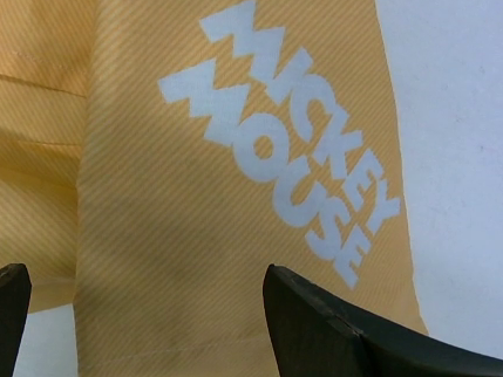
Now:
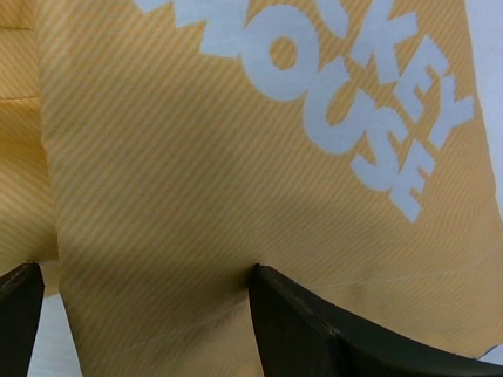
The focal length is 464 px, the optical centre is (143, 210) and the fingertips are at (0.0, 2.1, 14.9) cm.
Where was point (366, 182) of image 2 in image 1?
[316, 251]
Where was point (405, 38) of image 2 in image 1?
[353, 148]
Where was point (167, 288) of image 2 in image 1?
[155, 313]
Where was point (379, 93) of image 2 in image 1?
[331, 185]
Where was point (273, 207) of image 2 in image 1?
[245, 261]
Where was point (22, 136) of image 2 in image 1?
[45, 174]
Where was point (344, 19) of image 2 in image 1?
[309, 129]
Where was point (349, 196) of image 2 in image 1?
[303, 260]
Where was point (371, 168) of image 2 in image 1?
[320, 241]
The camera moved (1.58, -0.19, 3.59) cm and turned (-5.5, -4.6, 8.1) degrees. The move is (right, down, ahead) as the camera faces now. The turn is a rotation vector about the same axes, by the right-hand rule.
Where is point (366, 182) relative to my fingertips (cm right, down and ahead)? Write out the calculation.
Same point in image 1: (316, 251)
Lens distortion: small
Without the rotation = (316, 251) rotated by (5.5, 4.6, -8.1) degrees = (361, 179)
Shift in x = 361 - 366 = -5 px, too small to triangulate
Estimated depth: about 14.1 cm
Right of the camera = (x - centre x) * depth / focal length = (366 - 143) * 14.1 / 464 = 6.8 cm
Down from the camera = (y - centre y) * depth / focal length = (182 - 210) * 14.1 / 464 = -0.9 cm
From the fingertips = (right, down, depth) - fingertips = (6.8, -0.9, 14.1) - (0.0, 2.1, 14.9) = (6.8, -3.0, -0.8) cm
Would closing now pinch that exact spot? no
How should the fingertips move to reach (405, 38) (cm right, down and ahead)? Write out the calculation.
Same point in image 1: (353, 148)
Lens distortion: too large to triangulate
Estimated depth: about 13.9 cm
Right of the camera: about 8.0 cm
Down from the camera: about -5.2 cm
From the fingertips = (right, down, depth) - fingertips = (8.0, -5.2, 13.9) - (0.0, 2.1, 14.9) = (8.0, -7.3, -1.0) cm
Would closing now pinch that exact spot? no
